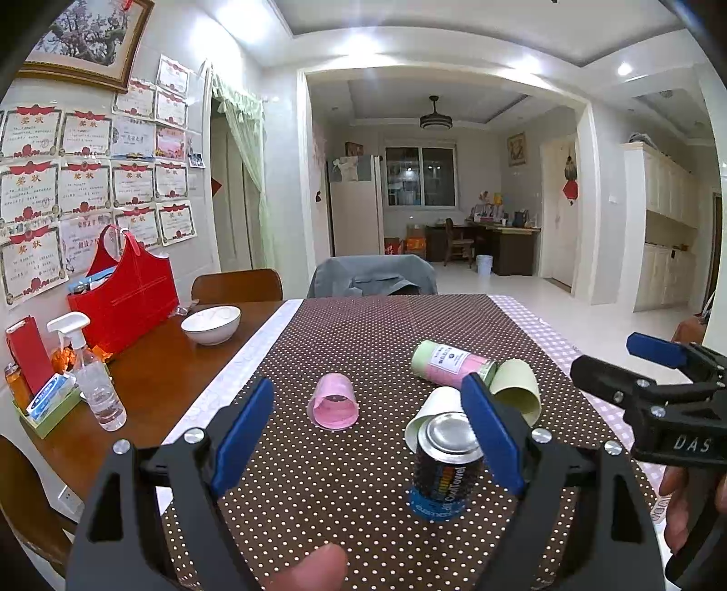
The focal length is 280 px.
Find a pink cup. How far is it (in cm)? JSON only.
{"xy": [331, 407], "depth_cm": 37.3}
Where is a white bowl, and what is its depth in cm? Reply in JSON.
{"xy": [213, 331], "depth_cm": 60.3}
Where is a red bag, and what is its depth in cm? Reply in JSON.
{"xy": [137, 296], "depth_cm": 67.4}
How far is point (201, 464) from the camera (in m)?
0.062
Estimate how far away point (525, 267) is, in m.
3.719
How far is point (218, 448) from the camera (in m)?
0.068
